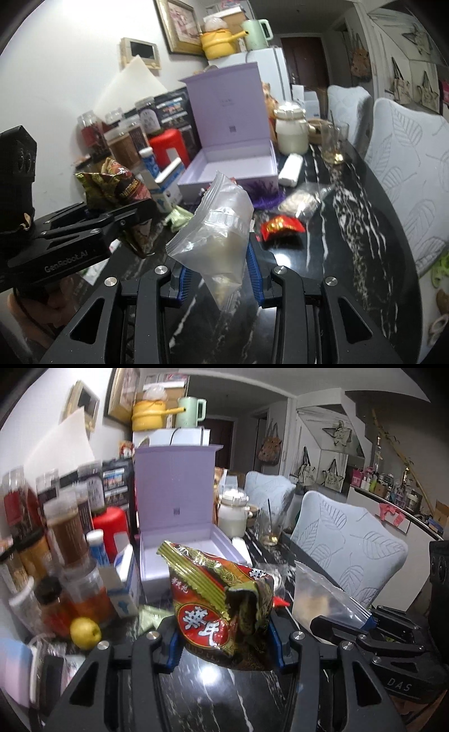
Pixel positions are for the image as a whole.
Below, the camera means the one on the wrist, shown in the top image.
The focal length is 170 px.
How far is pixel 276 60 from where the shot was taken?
824 mm

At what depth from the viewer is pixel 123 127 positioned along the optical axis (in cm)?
32.4

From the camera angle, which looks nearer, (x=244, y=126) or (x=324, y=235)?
(x=324, y=235)

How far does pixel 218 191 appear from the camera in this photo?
12.2cm

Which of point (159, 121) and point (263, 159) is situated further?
point (263, 159)

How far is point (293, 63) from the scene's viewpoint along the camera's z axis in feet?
8.890

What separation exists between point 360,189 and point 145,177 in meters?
0.484

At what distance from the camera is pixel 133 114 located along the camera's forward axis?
0.475 metres

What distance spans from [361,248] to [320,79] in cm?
401.3

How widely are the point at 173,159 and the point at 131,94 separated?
1.146 ft

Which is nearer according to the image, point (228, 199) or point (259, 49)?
point (228, 199)

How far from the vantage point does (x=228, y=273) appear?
9.8 centimetres

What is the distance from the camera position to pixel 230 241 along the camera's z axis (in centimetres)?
9.7

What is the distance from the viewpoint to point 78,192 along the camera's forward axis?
0.377 m

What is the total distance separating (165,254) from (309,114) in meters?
0.906

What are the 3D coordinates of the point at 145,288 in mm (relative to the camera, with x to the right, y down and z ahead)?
(-34, 44, 65)

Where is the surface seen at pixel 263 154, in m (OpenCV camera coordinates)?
(0.134, -0.115, 0.522)
